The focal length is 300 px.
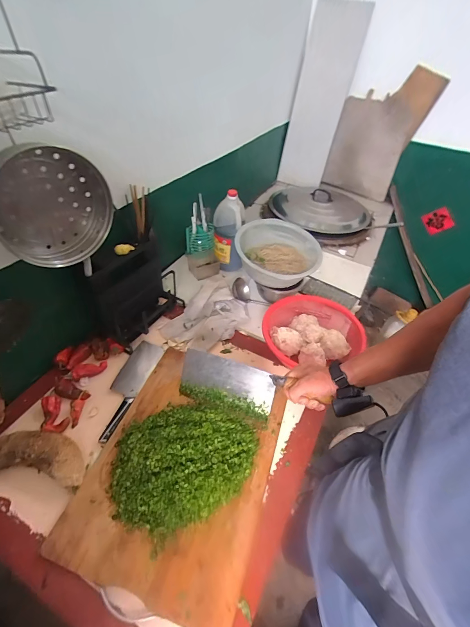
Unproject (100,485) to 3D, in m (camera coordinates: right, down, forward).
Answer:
(-0.281, 0.359, 0.633)

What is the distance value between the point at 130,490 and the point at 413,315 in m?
1.57

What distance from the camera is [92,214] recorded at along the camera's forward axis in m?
0.73

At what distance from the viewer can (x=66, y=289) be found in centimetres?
73.9

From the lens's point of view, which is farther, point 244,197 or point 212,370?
point 244,197

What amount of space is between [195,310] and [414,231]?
157.1cm

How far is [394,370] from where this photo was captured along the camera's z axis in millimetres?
516

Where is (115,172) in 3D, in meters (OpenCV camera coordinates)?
(-0.377, -0.442, 0.951)

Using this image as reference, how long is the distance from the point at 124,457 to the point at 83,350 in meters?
0.35

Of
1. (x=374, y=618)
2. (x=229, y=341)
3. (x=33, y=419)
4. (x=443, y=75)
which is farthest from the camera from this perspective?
(x=443, y=75)

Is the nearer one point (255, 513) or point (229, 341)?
point (255, 513)

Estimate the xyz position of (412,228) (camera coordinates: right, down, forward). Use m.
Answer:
(1.073, -0.512, 1.828)

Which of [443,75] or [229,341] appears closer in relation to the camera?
[229,341]

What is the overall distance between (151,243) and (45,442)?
572mm

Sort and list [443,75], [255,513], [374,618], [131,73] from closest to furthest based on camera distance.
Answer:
[374,618], [131,73], [255,513], [443,75]

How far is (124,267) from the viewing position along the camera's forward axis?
84.0 centimetres

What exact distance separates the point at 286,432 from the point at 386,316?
161.5cm

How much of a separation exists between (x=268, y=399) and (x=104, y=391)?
17.12 inches

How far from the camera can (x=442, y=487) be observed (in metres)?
0.25

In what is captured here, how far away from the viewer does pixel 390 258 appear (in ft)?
7.31

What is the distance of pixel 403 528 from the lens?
0.917 feet

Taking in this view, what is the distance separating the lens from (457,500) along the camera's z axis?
0.24 metres

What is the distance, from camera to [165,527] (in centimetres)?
57.4
